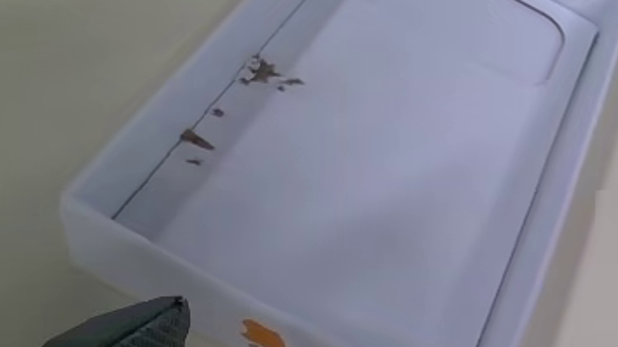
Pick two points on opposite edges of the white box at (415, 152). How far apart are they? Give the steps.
Real span ≈ 11.4 cm
Edge pixels: (210, 39), (561, 233)
Apparent span = √((561 - 210)² + (233 - 39)²) = 401 px
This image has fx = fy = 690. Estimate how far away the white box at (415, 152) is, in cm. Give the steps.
Depth = focal length × real span / apparent span = 690 × 11.4 / 401 = 19.6 cm
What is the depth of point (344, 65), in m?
0.228
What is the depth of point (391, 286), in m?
0.192
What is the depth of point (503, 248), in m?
0.209
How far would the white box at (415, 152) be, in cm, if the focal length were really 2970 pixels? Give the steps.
Depth = focal length × real span / apparent span = 2970 × 11.4 / 401 = 84.4 cm
